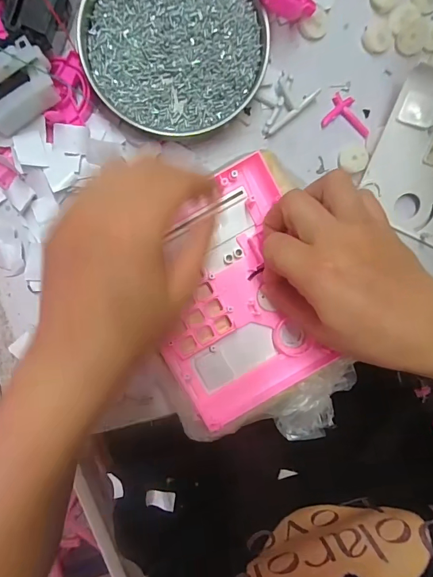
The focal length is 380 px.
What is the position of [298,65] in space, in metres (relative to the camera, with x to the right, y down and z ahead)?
(0.066, -0.181, 0.329)

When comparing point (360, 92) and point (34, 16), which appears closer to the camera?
point (34, 16)

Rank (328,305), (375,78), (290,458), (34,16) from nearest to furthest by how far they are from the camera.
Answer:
(328,305)
(34,16)
(375,78)
(290,458)

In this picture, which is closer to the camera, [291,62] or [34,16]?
[34,16]

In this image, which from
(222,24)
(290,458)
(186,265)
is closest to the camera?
(186,265)

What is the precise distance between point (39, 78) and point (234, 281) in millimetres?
199

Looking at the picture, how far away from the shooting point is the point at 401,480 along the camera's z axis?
0.37 m

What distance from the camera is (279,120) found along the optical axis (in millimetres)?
320

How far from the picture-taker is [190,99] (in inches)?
12.31

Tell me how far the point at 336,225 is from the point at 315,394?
0.14 m

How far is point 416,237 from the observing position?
34.2 centimetres

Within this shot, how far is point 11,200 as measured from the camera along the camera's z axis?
0.982 ft

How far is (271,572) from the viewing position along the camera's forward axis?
0.20 m

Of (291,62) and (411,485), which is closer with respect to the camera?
(291,62)

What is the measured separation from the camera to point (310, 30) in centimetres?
32.6

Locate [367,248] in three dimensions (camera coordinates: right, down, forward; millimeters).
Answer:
(88, -23, 232)

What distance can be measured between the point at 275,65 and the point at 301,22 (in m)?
0.04

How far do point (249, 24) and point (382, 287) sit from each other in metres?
0.22

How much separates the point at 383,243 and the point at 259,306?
0.320 ft

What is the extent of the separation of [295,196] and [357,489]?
0.32m

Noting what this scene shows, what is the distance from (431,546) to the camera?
20.6cm

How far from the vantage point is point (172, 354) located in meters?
0.28

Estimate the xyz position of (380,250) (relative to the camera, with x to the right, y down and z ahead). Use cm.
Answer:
(9.7, -2.2, 23.6)
